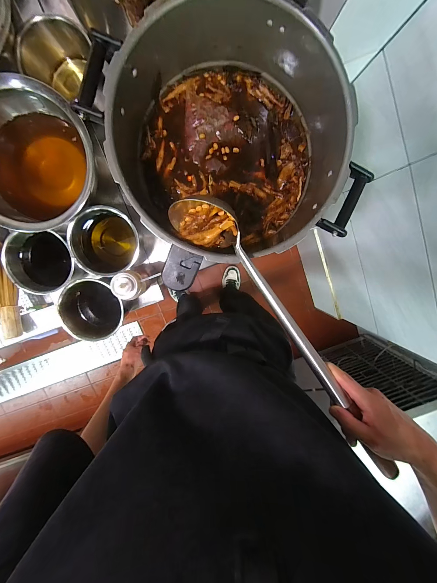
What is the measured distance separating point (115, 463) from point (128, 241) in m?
0.534

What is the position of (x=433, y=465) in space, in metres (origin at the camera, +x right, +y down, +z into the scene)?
(0.277, 0.225, 0.317)

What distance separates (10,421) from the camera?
1590mm

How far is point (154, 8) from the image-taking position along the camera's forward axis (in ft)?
1.094

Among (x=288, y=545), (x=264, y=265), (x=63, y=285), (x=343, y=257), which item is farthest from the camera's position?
(x=264, y=265)

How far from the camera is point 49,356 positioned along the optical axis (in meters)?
1.545

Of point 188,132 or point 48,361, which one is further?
point 48,361

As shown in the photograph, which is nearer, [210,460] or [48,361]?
[210,460]

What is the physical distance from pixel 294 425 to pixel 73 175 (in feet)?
2.323

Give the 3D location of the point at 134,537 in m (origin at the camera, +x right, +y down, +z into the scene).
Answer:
(-0.068, 0.200, 0.200)

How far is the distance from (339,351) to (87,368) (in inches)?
61.89

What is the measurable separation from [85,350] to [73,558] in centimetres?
154.8

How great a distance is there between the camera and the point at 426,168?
0.601m

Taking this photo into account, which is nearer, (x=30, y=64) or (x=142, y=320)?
(x=30, y=64)

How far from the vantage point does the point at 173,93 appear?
0.485 m

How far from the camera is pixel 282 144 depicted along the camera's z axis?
51.7 centimetres

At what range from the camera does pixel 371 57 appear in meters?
0.609

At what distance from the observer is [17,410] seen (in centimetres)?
160.9

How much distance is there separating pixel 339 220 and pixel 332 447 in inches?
14.33

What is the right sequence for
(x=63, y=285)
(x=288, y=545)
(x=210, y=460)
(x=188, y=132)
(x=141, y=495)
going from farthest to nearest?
1. (x=63, y=285)
2. (x=188, y=132)
3. (x=210, y=460)
4. (x=141, y=495)
5. (x=288, y=545)

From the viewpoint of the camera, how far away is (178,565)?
0.601 feet

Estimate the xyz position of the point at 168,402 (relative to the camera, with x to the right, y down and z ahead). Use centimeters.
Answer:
(-7.4, 16.4, 36.1)

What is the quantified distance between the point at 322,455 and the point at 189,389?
0.201 meters
